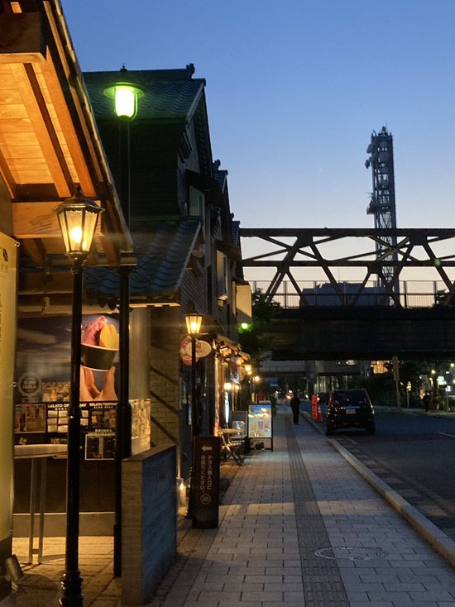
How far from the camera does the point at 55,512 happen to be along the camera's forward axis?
11.4m

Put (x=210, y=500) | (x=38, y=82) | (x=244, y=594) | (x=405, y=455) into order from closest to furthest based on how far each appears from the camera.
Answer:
1. (x=38, y=82)
2. (x=244, y=594)
3. (x=210, y=500)
4. (x=405, y=455)

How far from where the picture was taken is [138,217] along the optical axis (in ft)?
59.4

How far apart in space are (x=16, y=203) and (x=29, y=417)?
17.2 ft

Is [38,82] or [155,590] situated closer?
[38,82]

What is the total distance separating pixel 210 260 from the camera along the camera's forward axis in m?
24.8

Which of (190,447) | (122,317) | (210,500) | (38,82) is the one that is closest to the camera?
(38,82)

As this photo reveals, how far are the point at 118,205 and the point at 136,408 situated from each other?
5638 mm

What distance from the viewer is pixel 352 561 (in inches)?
364

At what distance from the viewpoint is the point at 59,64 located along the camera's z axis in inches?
239

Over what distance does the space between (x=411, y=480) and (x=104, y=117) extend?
10.5m

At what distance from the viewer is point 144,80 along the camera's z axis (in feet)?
79.7

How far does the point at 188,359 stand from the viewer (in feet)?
57.2

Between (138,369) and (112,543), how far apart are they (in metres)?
3.85

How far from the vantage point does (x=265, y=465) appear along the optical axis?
21.9m

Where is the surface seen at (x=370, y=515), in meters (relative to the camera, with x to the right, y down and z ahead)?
(2.11, 3.13, 12.44)

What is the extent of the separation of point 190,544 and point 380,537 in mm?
2386

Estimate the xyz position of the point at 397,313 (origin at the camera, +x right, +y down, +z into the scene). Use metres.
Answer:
(8.23, 0.49, 40.09)

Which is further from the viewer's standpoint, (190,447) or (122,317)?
(190,447)

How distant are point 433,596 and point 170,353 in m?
8.13

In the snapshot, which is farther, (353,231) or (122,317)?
(353,231)

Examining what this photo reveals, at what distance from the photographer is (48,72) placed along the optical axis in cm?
605

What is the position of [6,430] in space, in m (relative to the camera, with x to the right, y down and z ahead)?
(-1.79, 1.02, 6.82)
